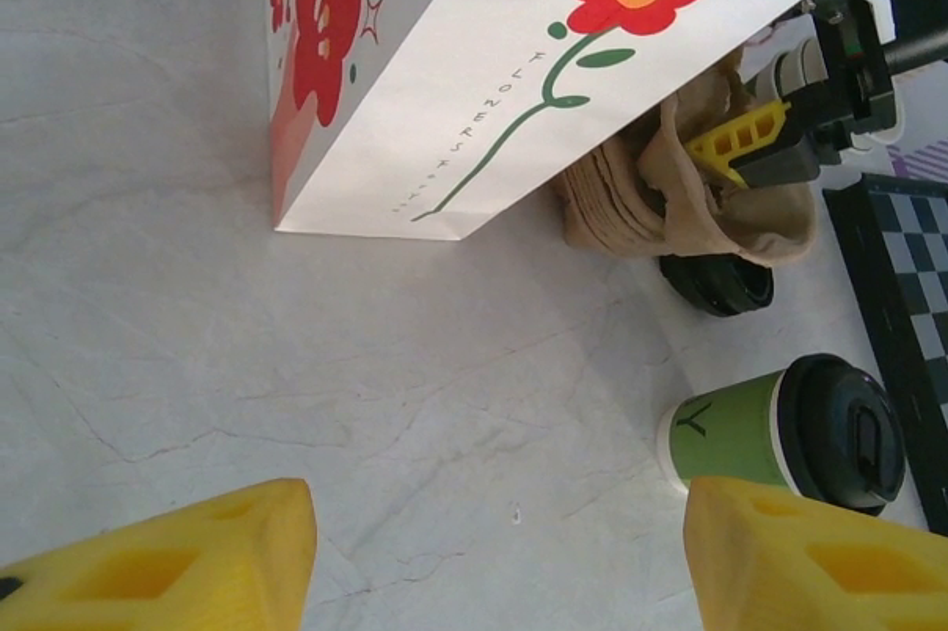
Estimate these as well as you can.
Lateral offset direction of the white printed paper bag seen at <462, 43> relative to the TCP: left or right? Left
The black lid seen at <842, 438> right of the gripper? Yes
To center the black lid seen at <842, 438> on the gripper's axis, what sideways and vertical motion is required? 17.3 centimeters right / 13.4 centimeters down
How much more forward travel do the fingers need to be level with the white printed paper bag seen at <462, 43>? 13.6 centimeters
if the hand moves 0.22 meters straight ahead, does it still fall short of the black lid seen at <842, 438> No
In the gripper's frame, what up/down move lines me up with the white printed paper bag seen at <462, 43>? 5.4 centimeters up
